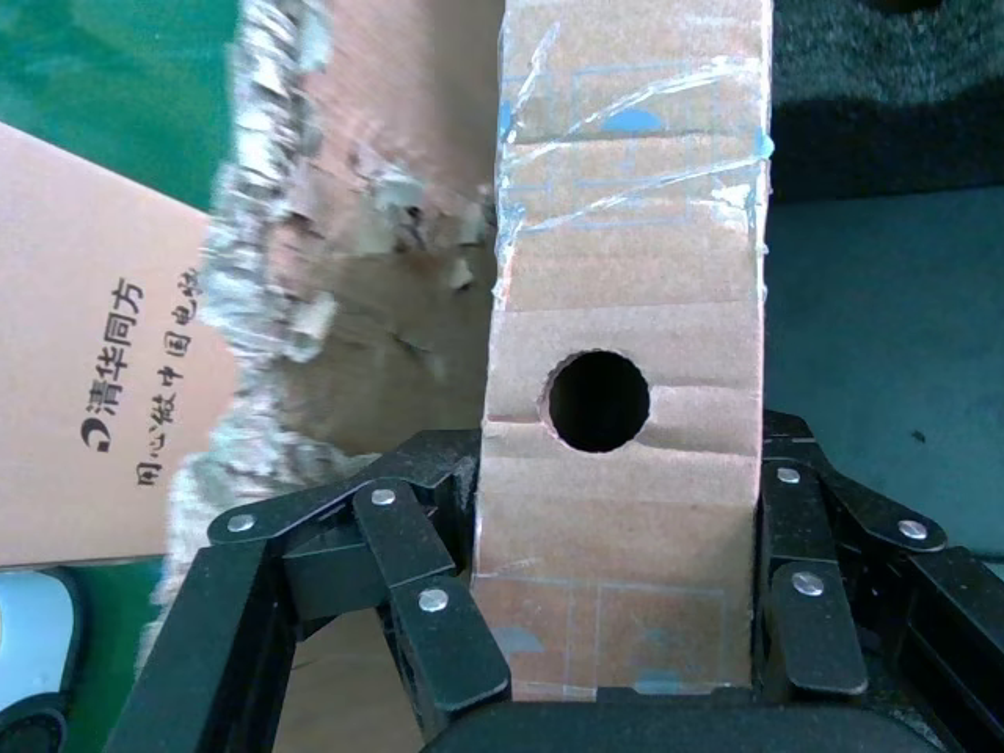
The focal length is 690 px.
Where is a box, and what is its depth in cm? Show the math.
Location: (618, 485)
Edge pixels: (491, 340), (762, 354)
Apparent span = sqrt((762 - 491)**2 + (354 - 340)**2) = 271 px
True span ~ 5.1 cm
Depth = focal length * true span / apparent span = 690 * 5.1 / 271 = 13.0 cm
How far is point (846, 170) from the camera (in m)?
0.32
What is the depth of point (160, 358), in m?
0.75
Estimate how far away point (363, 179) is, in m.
0.17
